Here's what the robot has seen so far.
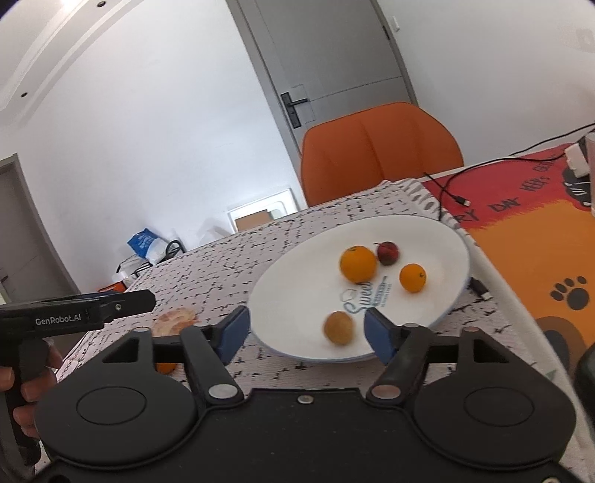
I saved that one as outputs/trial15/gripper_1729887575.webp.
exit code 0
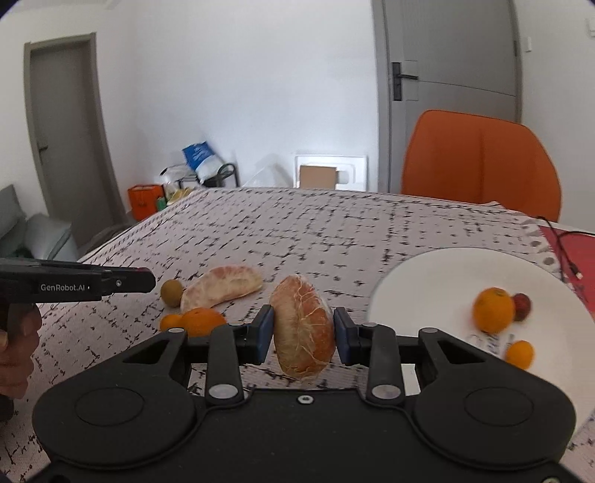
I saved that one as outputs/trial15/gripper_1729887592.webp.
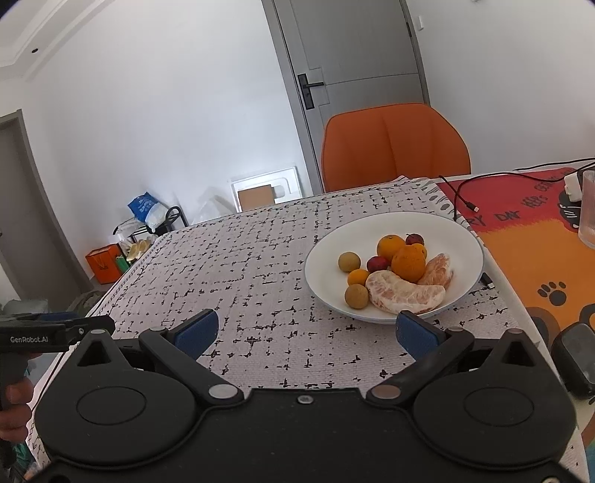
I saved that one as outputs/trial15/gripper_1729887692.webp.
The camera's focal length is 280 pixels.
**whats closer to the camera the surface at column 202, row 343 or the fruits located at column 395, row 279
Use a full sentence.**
Weighing the surface at column 202, row 343 against the fruits located at column 395, row 279 for camera distance, the nearer is the surface at column 202, row 343.

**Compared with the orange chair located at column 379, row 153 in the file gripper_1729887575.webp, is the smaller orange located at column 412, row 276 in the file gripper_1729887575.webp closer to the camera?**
Yes

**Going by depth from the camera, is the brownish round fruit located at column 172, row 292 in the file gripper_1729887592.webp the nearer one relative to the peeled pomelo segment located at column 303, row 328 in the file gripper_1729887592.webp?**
No

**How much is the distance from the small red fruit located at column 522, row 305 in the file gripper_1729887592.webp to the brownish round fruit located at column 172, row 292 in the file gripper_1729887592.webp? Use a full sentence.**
The small red fruit located at column 522, row 305 in the file gripper_1729887592.webp and the brownish round fruit located at column 172, row 292 in the file gripper_1729887592.webp are 0.329 m apart.

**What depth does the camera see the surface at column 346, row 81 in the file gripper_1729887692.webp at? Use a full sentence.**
Relative to the camera, the surface at column 346, row 81 in the file gripper_1729887692.webp sits at a depth of 1.497 m.

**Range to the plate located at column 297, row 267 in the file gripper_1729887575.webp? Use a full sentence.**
The plate located at column 297, row 267 in the file gripper_1729887575.webp sits 0.314 m from the camera.

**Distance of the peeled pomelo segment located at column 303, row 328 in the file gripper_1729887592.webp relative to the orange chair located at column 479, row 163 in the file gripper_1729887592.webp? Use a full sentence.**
The distance separating the orange chair located at column 479, row 163 in the file gripper_1729887592.webp and the peeled pomelo segment located at column 303, row 328 in the file gripper_1729887592.webp is roughly 0.732 m.

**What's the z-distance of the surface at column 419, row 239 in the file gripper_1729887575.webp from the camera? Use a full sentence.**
The camera is separated from the surface at column 419, row 239 in the file gripper_1729887575.webp by 0.271 m.

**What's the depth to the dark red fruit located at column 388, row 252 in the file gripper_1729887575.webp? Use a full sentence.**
From where the picture was taken, the dark red fruit located at column 388, row 252 in the file gripper_1729887575.webp is about 0.278 m away.

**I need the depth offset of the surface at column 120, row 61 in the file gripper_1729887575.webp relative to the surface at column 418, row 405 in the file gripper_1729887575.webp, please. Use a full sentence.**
Subtracting the depth of the surface at column 418, row 405 in the file gripper_1729887575.webp from that of the surface at column 120, row 61 in the file gripper_1729887575.webp gives 1.342 m.

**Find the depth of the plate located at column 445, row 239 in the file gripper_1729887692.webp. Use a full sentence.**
Relative to the camera, the plate located at column 445, row 239 in the file gripper_1729887692.webp sits at a depth of 0.324 m.

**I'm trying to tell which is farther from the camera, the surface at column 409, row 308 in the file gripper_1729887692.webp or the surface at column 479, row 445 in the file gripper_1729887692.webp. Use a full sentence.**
Of the two, the surface at column 409, row 308 in the file gripper_1729887692.webp and the surface at column 479, row 445 in the file gripper_1729887692.webp, the farther is the surface at column 409, row 308 in the file gripper_1729887692.webp.

